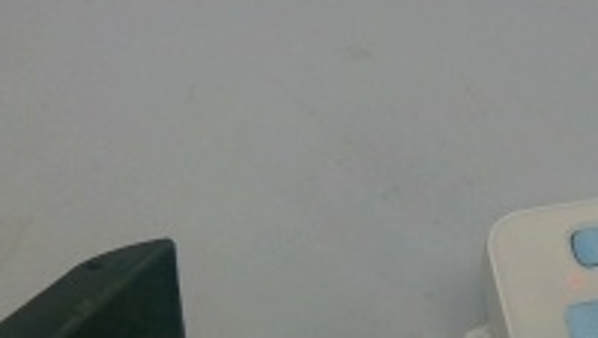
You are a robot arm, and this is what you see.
**Question:** i need the depth for pixel (372, 133)
Options: 110 millimeters | 237 millimeters
**Answer:** 237 millimeters

**Question:** From where the camera stands, is pixel (162, 31) or pixel (67, 234) closer?
Options: pixel (162, 31) | pixel (67, 234)
**Answer:** pixel (67, 234)

**Question:** Taking depth into account, what's the distance between pixel (414, 321) and pixel (372, 133)?
Options: 75 millimeters | 48 millimeters | 119 millimeters
**Answer:** 75 millimeters

